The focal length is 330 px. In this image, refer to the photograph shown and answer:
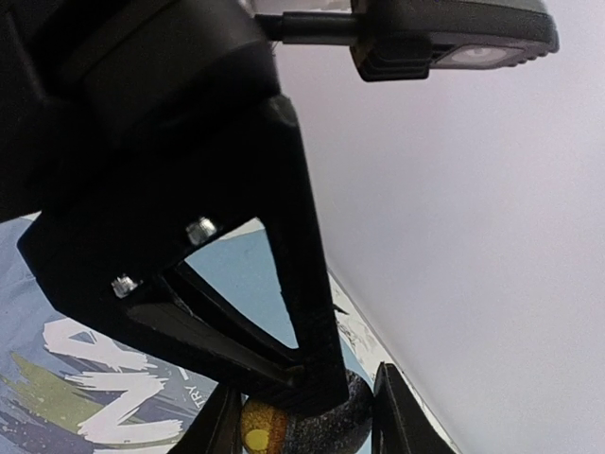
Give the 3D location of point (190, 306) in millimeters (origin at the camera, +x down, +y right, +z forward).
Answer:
(23, -30, 88)

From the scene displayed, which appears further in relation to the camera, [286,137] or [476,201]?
[476,201]

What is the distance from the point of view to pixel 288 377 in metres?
0.08

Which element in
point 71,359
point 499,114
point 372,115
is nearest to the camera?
point 71,359

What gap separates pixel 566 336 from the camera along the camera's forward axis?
380 millimetres

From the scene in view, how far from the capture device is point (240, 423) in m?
0.07

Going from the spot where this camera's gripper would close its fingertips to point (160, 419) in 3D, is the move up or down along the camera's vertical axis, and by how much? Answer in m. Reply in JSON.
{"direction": "down", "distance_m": 0.147}

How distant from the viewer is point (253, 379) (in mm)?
75

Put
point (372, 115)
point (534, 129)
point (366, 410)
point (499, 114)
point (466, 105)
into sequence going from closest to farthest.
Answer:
point (366, 410)
point (534, 129)
point (499, 114)
point (466, 105)
point (372, 115)

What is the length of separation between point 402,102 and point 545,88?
0.26 metres

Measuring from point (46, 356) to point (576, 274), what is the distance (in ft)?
2.29

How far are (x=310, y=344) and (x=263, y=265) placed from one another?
458mm

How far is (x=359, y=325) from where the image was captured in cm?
56.8

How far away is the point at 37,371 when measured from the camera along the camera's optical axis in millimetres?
224

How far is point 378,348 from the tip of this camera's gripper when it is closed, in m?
0.52

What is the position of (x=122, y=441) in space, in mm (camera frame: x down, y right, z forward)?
(207, -166, 235)

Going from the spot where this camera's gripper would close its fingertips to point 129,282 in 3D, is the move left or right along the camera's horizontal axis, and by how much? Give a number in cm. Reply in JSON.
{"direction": "left", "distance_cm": 3.4}

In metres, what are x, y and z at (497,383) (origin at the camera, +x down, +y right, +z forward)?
(0.282, 0.361, 0.456)

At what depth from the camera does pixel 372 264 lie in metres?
0.60

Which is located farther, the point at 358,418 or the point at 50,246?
the point at 358,418

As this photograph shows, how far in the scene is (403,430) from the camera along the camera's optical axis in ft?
0.19

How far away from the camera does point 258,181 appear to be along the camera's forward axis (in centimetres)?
5.3

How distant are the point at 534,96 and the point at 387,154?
0.931 feet

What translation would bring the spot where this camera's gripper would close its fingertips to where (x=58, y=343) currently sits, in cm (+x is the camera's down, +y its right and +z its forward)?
(6.9, -24.3, 16.3)

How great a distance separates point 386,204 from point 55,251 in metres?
0.56

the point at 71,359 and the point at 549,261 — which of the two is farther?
the point at 549,261

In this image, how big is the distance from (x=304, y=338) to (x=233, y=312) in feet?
0.10
